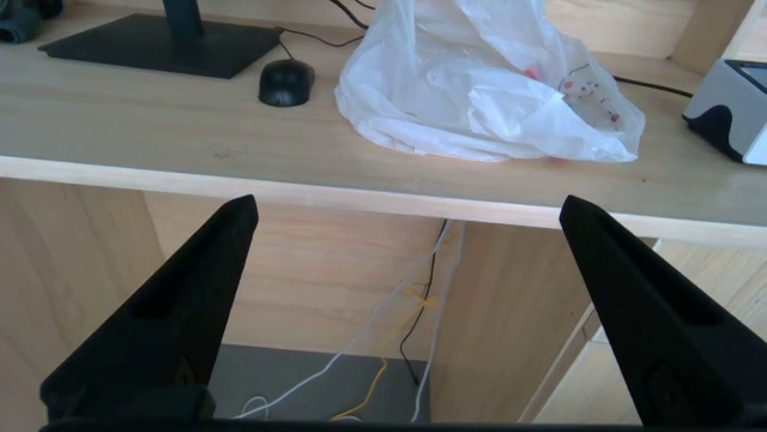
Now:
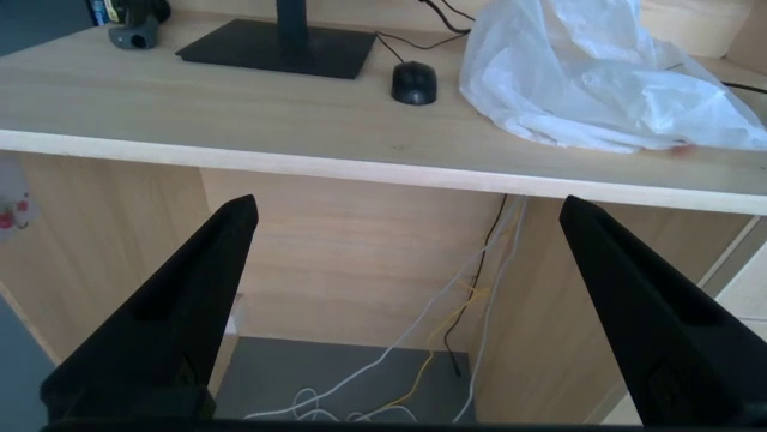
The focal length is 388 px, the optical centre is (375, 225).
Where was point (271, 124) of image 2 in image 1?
[98, 127]
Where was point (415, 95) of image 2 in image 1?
[281, 96]
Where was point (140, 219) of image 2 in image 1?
[50, 221]
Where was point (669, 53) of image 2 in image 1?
[578, 52]
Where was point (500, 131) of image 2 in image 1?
[357, 136]
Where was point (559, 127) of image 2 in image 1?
[413, 132]
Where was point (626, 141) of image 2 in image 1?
[488, 148]
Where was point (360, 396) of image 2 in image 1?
[309, 404]
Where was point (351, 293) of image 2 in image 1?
[301, 298]
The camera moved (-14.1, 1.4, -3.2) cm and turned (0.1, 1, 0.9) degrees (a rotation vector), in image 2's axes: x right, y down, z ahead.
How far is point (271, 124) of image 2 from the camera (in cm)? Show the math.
Same point in image 1: (98, 127)
Lens distortion: small
With the camera's turn undone = (98, 127) rotated by (-0.1, -1, -0.9) degrees = (86, 131)
Shift in x = 86 - 271 = -185 px
Pixels from centre = 86 - 375 = -289 px
Depth = (focal length * move right - pixels from centre * move ahead) / shift = (388 * (-14.1) - (-289) * (-3.2)) / (-185) = (-5470.8 - 924.8) / (-185) = -6395.6 / (-185) = 34.6 cm
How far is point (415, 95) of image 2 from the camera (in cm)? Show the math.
Same point in image 1: (281, 96)
Lens distortion: small
With the camera's turn undone = (281, 96) rotated by (-0.1, -1, -0.9) degrees = (272, 98)
Shift in x = 272 - 415 = -143 px
Pixels from centre = 272 - 375 = -103 px
Depth = (focal length * move right - pixels from centre * move ahead) / shift = (388 * (-14.1) - (-103) * (-3.2)) / (-143) = (-5470.8 - 329.6) / (-143) = -5800.4 / (-143) = 40.6 cm
